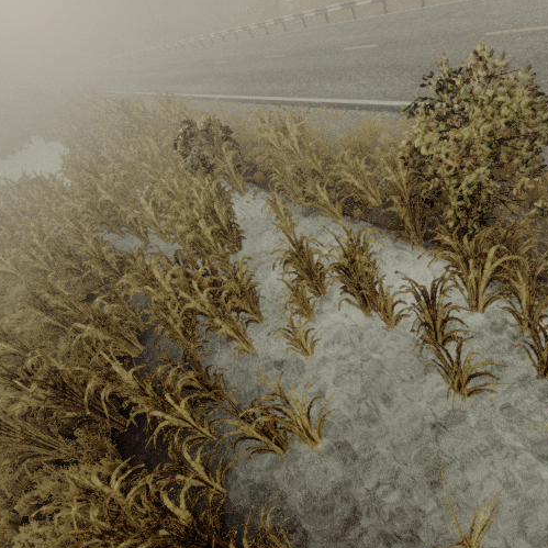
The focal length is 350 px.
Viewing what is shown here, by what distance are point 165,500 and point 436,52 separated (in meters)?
12.6

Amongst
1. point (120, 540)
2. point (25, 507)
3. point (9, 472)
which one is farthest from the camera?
point (9, 472)

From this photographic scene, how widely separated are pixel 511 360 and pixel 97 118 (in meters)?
24.3

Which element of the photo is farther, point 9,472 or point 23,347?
point 23,347

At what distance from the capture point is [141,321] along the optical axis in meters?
8.15

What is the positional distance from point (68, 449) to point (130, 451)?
49.0 inches

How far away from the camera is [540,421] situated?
4118 millimetres

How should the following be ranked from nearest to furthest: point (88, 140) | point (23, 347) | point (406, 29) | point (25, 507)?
point (25, 507)
point (23, 347)
point (406, 29)
point (88, 140)

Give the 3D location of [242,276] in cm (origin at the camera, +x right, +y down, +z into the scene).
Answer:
(-56, 1, 658)

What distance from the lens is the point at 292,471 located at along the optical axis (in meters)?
4.99

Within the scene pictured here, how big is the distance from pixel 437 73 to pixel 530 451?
9475 mm

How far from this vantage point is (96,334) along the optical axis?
692 centimetres

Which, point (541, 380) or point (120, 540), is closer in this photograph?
point (120, 540)

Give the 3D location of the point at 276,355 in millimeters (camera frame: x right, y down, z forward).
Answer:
(65, 1392, 6313)

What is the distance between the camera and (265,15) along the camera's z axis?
943 inches

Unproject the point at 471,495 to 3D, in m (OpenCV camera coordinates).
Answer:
(2.22, 2.46, 4.01)

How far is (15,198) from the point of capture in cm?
1629

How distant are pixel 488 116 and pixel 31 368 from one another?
8.12 m

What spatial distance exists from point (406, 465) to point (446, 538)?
2.50 feet

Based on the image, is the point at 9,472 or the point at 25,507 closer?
the point at 25,507

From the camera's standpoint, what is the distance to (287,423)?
174 inches

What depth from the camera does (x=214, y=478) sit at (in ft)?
17.7
